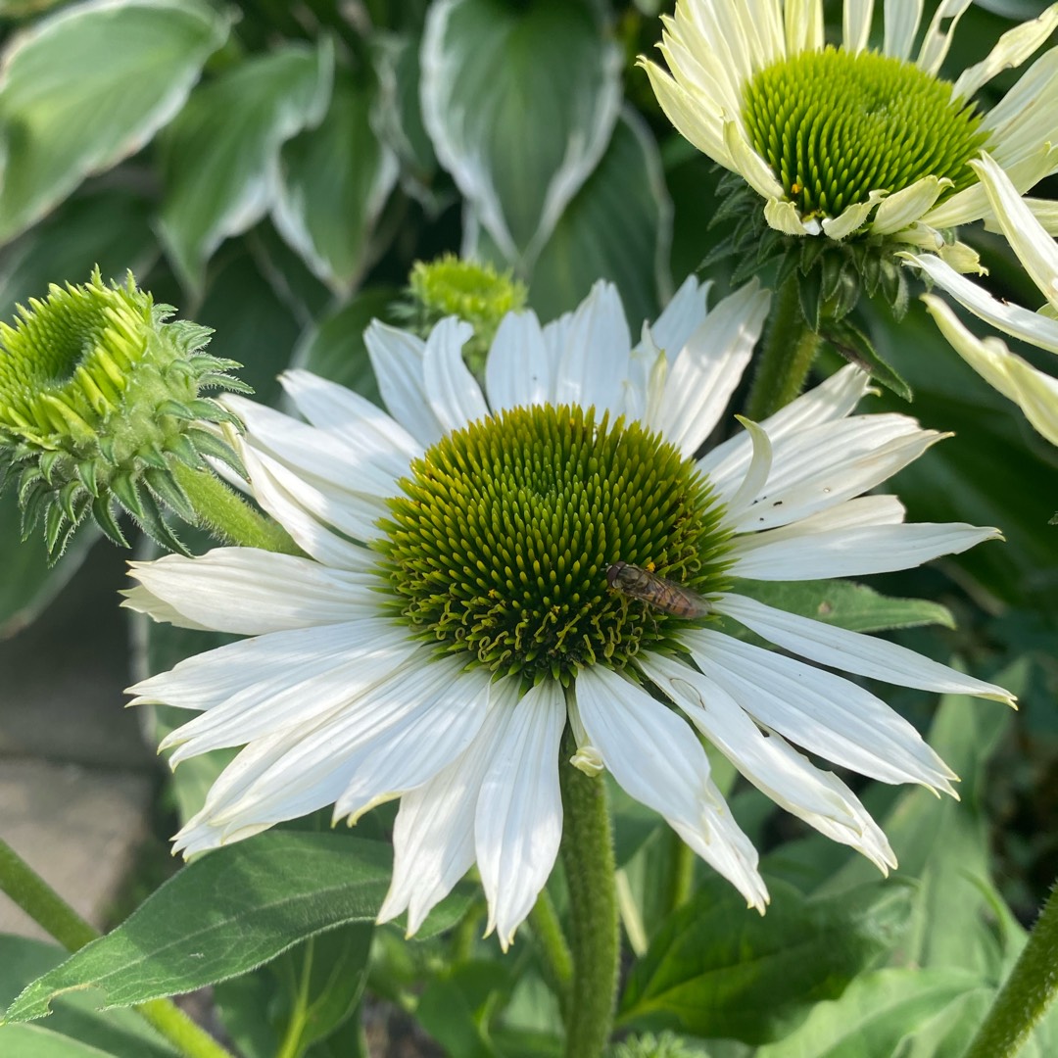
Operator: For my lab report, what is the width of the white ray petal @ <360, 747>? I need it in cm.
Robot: 1.0 centimetres
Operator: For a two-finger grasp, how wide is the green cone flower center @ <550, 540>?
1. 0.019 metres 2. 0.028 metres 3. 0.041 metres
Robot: 3. 0.041 metres
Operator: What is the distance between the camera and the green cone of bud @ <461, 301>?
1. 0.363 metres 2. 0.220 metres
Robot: 2. 0.220 metres
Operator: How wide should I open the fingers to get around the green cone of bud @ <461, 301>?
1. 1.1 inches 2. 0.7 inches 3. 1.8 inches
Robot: 2. 0.7 inches
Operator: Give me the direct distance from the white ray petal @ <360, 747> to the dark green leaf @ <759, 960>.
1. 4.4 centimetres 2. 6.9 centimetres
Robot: 2. 6.9 centimetres
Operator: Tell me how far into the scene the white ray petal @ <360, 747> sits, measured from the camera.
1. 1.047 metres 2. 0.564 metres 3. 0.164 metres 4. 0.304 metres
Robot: 3. 0.164 metres
